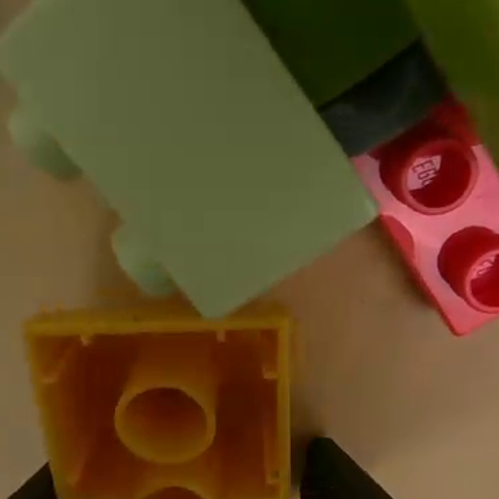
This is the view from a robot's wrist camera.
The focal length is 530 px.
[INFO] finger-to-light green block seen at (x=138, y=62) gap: 72 mm.
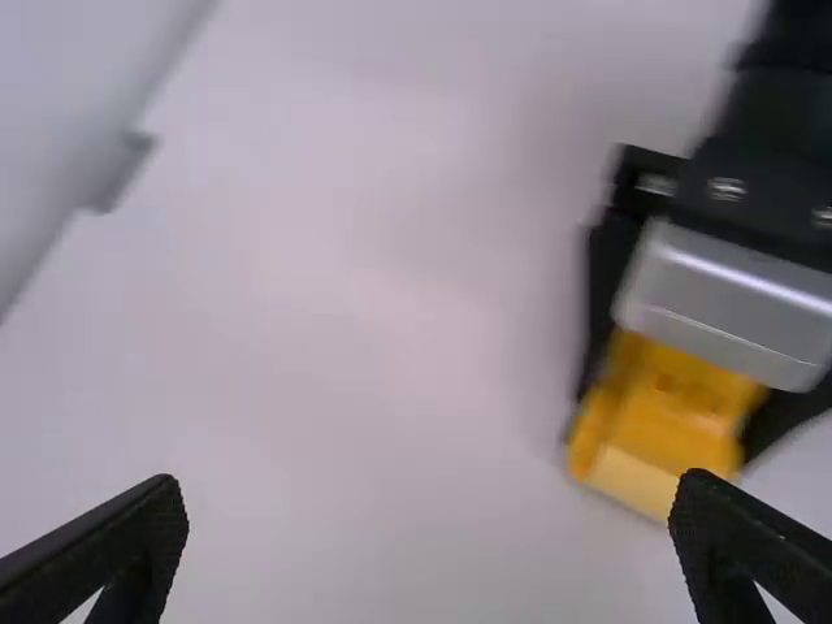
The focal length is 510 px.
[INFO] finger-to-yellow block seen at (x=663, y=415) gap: 126 mm.
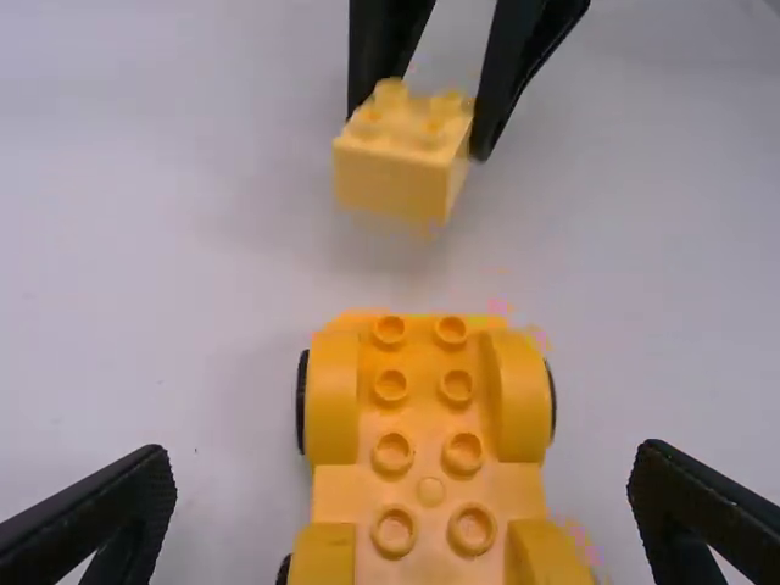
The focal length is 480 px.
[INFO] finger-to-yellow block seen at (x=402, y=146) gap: 80 mm.
